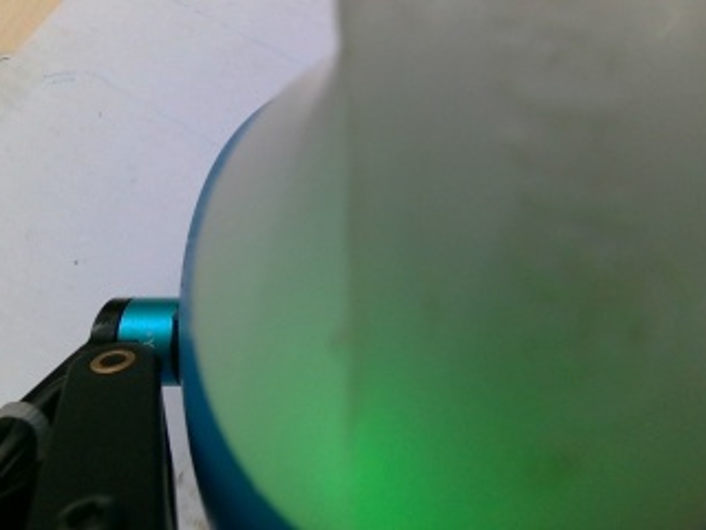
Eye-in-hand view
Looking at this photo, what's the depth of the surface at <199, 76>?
approx. 29.5cm

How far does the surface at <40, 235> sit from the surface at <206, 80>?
approx. 13.6cm

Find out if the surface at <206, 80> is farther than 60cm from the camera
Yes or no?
no

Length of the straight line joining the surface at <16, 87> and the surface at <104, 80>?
approx. 5.6cm

